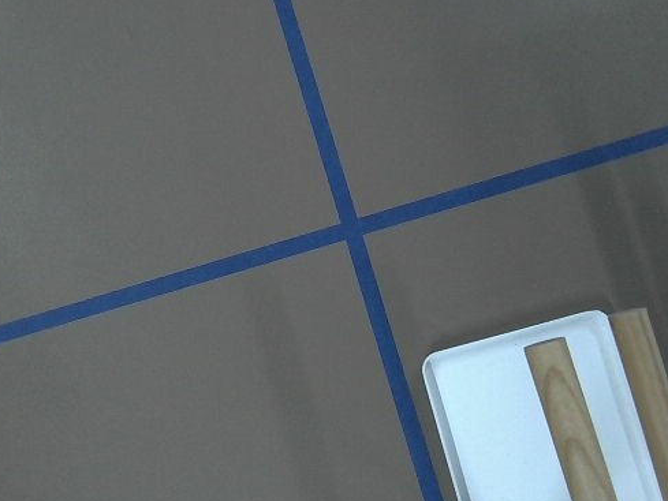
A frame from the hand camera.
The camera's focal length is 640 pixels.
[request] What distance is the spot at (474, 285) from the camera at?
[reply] 35.9 cm, roughly.
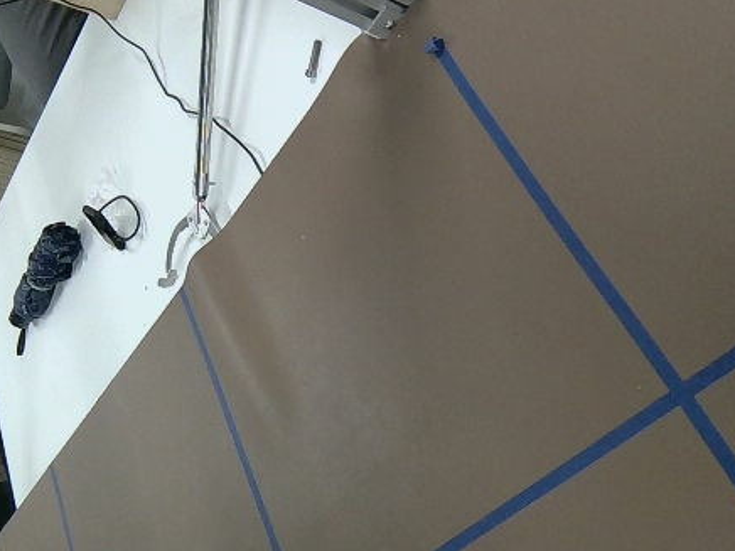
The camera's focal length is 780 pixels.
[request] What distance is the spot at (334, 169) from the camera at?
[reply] 69.9 cm, roughly.
